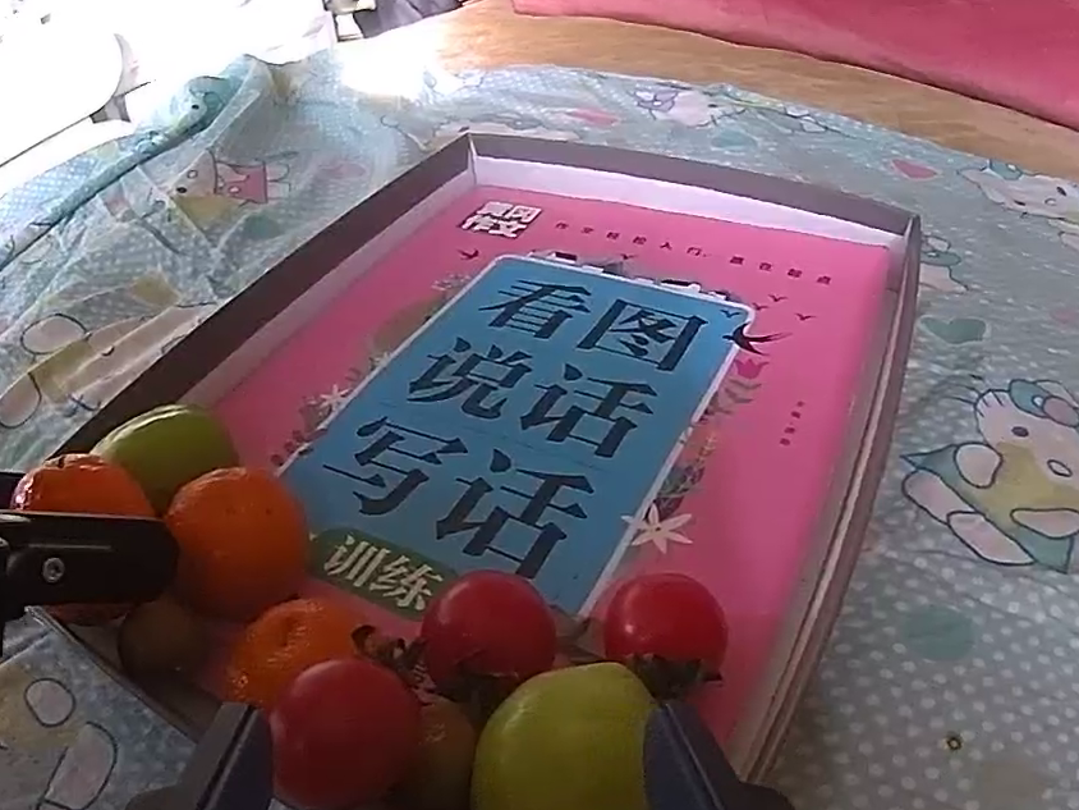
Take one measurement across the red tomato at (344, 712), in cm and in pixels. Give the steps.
Physical span ≈ 2.8 cm
Endpoints: (339, 658), (353, 807)
Span in the image = √((353 − 339)² + (807 − 658)²) = 150 px
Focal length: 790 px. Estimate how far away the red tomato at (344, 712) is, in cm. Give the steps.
Distance from the camera = focal length × physical span ÷ span in the image = 790 × 2.8 ÷ 150 = 14.7 cm
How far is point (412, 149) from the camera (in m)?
0.402
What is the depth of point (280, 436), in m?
0.266
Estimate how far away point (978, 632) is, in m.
0.182
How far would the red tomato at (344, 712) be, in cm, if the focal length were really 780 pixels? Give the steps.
Distance from the camera = focal length × physical span ÷ span in the image = 780 × 2.8 ÷ 150 = 14.6 cm
